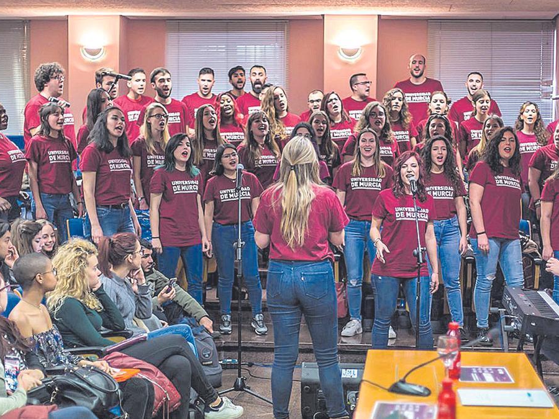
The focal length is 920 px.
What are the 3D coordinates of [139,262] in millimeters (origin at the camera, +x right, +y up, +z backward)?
(-875, -334, -5810)

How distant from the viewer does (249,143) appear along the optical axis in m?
7.62

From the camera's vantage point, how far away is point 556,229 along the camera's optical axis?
6.72 metres

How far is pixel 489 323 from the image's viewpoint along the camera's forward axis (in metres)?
7.11

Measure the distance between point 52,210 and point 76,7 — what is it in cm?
409

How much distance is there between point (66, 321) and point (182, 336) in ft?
2.24

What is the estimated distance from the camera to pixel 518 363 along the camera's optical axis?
4.09 metres

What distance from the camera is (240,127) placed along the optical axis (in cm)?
840

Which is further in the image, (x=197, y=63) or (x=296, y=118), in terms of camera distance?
(x=197, y=63)

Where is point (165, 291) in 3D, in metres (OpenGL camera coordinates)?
(-0.76, -0.55, -6.21)

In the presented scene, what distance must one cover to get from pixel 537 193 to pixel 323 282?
3326mm

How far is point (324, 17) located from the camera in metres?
11.3

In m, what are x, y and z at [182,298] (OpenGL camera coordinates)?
(-0.66, -0.60, -6.31)

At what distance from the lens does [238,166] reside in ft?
20.0

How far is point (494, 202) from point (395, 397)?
137 inches

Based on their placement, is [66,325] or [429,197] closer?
[66,325]

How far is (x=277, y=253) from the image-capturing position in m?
5.06

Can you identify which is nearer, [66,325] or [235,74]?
[66,325]

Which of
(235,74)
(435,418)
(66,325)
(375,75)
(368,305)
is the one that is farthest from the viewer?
(375,75)

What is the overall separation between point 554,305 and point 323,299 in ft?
4.46

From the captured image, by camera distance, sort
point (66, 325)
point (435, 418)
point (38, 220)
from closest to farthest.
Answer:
1. point (435, 418)
2. point (66, 325)
3. point (38, 220)

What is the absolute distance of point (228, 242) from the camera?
6991mm

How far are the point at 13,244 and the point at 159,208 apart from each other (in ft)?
4.39
